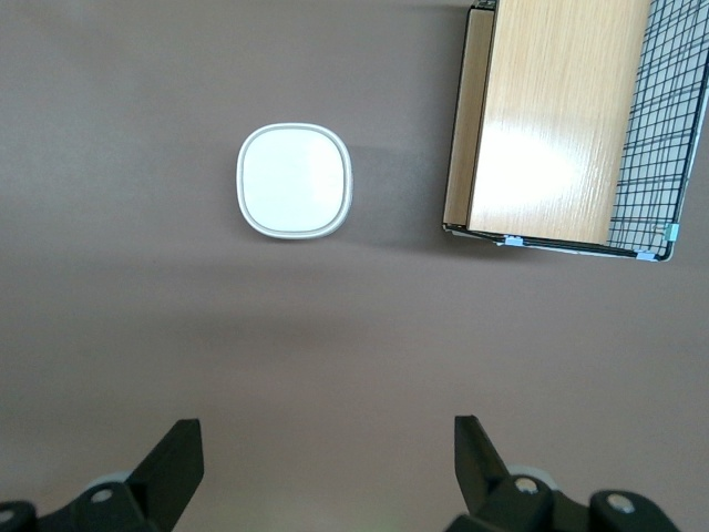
Which is closer to the camera if you compare the spot at (472, 321) and the spot at (115, 487)?

The spot at (115, 487).

So how far away from us is the spot at (353, 140) in this picture (cm)?

61 cm.

What is the depth value of the spot at (150, 195) (cm)?

62 cm.

depth from camera for the spot at (10, 136)
Use cm.

61 cm.

What's the depth to the spot at (668, 80) (cm)?

41 cm.

How far off is the spot at (591, 80) from whoever took this picture (cm)?

44 cm.

